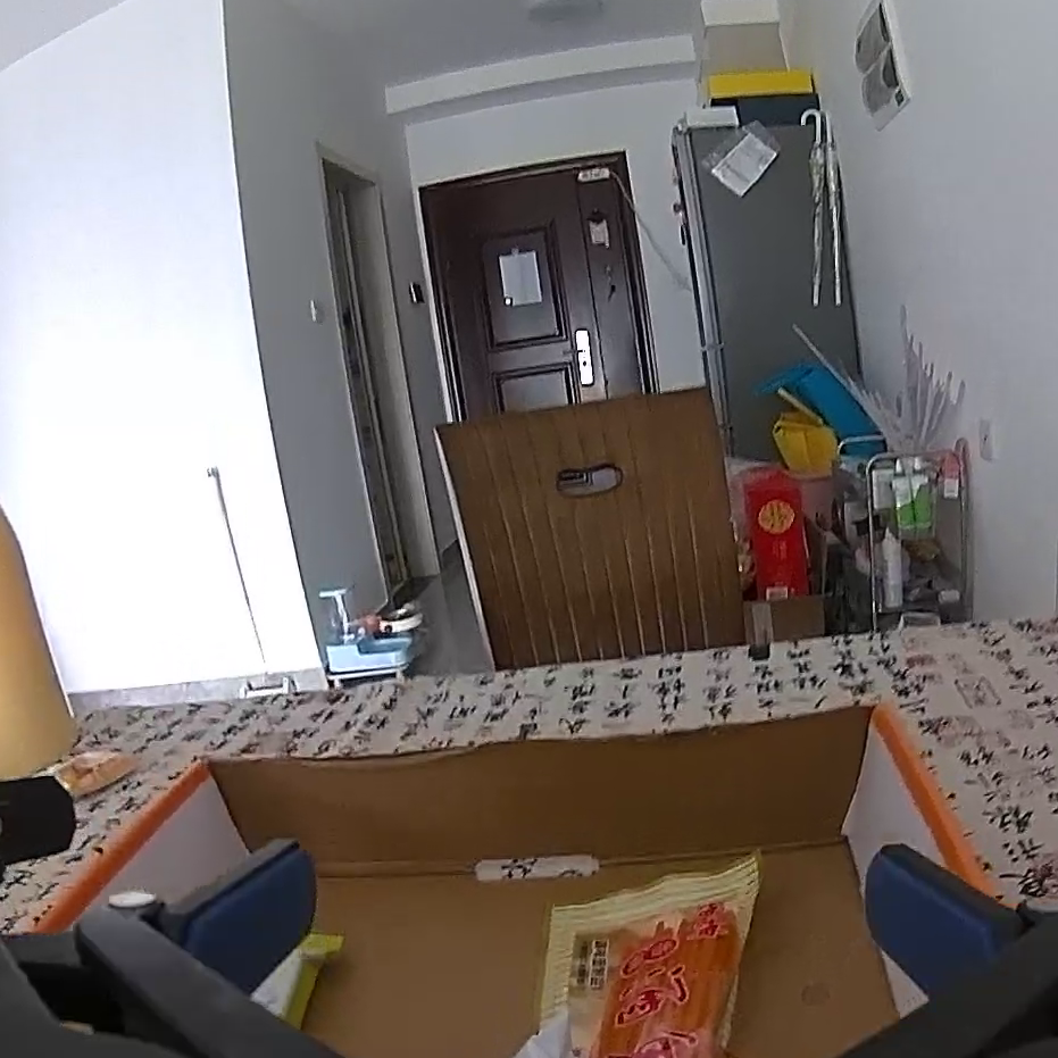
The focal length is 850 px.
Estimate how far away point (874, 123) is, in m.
1.965
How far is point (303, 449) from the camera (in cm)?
281.3
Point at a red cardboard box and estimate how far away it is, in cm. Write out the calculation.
Pixel: (771, 494)
Opposite edges: (768, 467), (785, 597)
Span in pixels = sqrt((785 - 768)^2 + (597 - 467)^2) = 131 px
Real span: about 29.7 cm
Distance from the camera = focal length * real span / span in pixels = 850 * 29.7 / 131 = 192.7 cm
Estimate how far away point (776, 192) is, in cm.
258.7
